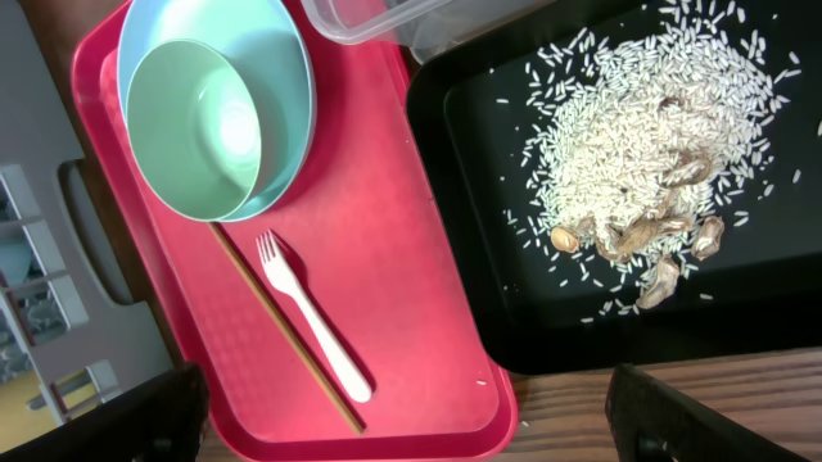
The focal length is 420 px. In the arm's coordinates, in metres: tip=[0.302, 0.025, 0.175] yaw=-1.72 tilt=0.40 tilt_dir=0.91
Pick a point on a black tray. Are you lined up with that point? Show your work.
Black tray: at (760, 276)
Where the gripper would land: (510, 222)
Offset right in the picture ≈ 0.133 m
Offset up in the picture ≈ -0.018 m
Picture right, in the arm's axes = (cos(yaw), sin(yaw)) = (cos(-1.72), sin(-1.72)) = (-0.149, -0.989)
Picture up, in the arm's axes = (-sin(yaw), cos(yaw)) = (0.989, -0.149)
Move = offset right × picture right + offset up × picture up = 0.133 × (-0.149, -0.989) + (-0.018) × (0.989, -0.149) = (-0.038, -0.129) m
Target = tip + move = (0.302, 0.025) + (-0.038, -0.129) = (0.264, -0.104) m
Distance to move = √((-0.038)² + (-0.129)²) = 0.134 m
Lined up (within 0.02 m)? 0.134 ≥ 0.02, so no
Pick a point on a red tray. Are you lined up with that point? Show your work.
Red tray: at (355, 218)
Where the gripper would land: (510, 222)
Offset right in the picture ≈ -0.110 m
Offset up in the picture ≈ -0.006 m
Picture right, in the arm's axes = (cos(yaw), sin(yaw)) = (cos(-1.72), sin(-1.72)) = (-0.149, -0.989)
Picture up, in the arm's axes = (-sin(yaw), cos(yaw)) = (0.989, -0.149)
Move = offset right × picture right + offset up × picture up = -0.110 × (-0.149, -0.989) + (-0.006) × (0.989, -0.149) = (0.010, 0.110) m
Target = tip + move = (0.302, 0.025) + (0.010, 0.110) = (0.312, 0.135) m
Distance to move = √(0.010² + 0.110²) = 0.110 m
Lined up (within 0.02 m)? 0.110 ≥ 0.02, so no
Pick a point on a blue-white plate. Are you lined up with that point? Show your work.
Blue-white plate: at (247, 27)
Where the gripper would land: (510, 222)
Offset right in the picture ≈ -0.189 m
Offset up in the picture ≈ 0.127 m
Picture right, in the arm's axes = (cos(yaw), sin(yaw)) = (cos(-1.72), sin(-1.72)) = (-0.149, -0.989)
Picture up, in the arm's axes = (-sin(yaw), cos(yaw)) = (0.989, -0.149)
Move = offset right × picture right + offset up × picture up = -0.189 × (-0.149, -0.989) + 0.127 × (0.989, -0.149) = (0.154, 0.168) m
Target = tip + move = (0.302, 0.025) + (0.154, 0.168) = (0.456, 0.193) m
Distance to move = √(0.154² + 0.168²) = 0.228 m
Lined up (within 0.02 m)? 0.228 ≥ 0.02, so no
